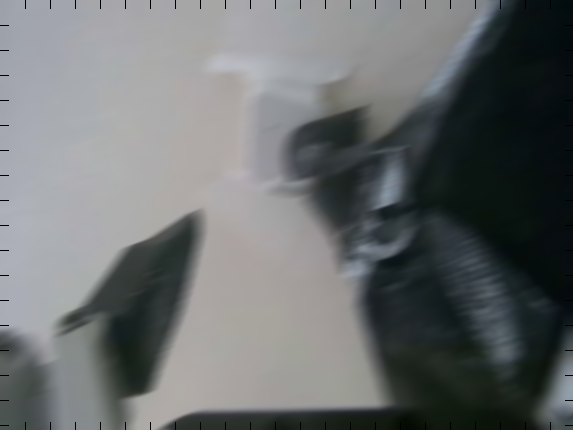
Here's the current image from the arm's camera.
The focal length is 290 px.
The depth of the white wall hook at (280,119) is 176 mm.
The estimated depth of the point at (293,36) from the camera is 167 mm.
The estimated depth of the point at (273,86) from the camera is 173 mm.
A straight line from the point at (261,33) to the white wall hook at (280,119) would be 39 mm long.
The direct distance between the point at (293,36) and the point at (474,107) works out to 99 mm.
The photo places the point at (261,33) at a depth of 172 mm.
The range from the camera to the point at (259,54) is 175 mm.
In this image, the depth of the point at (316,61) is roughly 168 mm.
